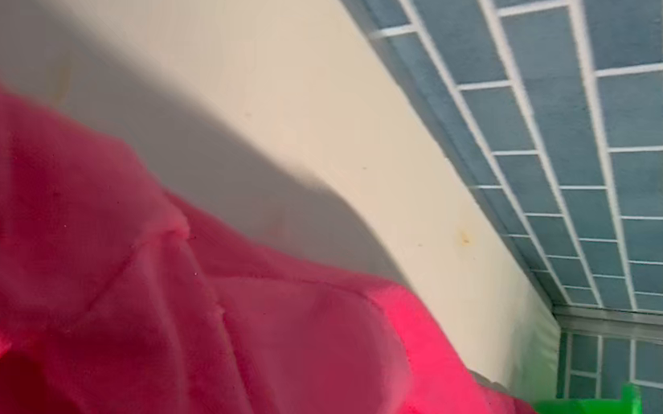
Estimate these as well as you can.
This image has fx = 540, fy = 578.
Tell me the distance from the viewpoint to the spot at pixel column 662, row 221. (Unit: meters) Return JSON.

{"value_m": 0.488}

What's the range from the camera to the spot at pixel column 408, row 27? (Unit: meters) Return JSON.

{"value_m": 0.320}

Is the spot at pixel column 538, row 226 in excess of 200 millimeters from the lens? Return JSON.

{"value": true}

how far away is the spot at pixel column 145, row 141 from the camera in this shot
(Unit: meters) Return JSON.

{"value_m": 0.157}

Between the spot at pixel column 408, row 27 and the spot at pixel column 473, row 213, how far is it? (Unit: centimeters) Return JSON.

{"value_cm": 16.1}

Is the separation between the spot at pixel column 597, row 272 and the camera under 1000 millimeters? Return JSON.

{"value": true}

